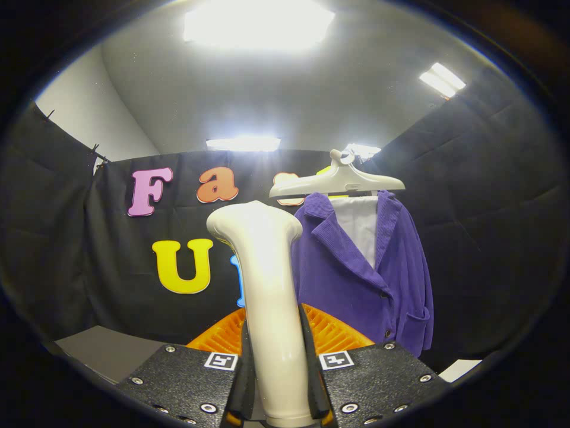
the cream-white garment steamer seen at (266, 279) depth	11 cm
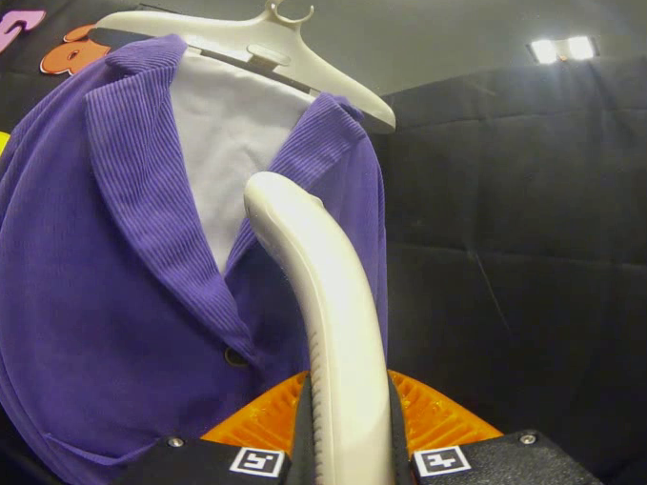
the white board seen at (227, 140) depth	24 cm
